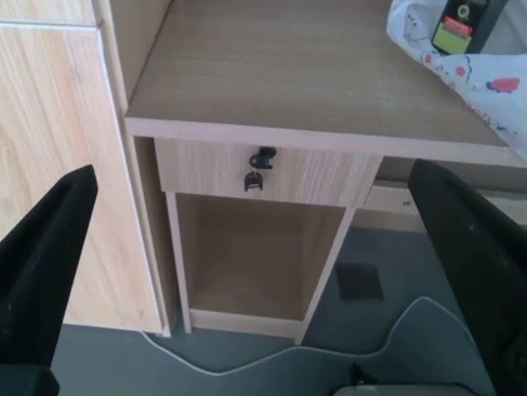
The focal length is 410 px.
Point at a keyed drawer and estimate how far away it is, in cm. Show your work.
Position in the image: (322, 178)
Edge pixels: (159, 164), (372, 182)
Apparent span = sqrt((372 - 159)**2 + (182 - 164)**2) = 214 px
Physical span ~ 29.3 cm
Depth = focal length * physical span / apparent span = 410 * 29.3 / 214 = 56.1 cm
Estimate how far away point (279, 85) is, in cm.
53.8
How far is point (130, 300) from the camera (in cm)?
88.3
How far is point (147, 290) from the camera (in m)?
0.837
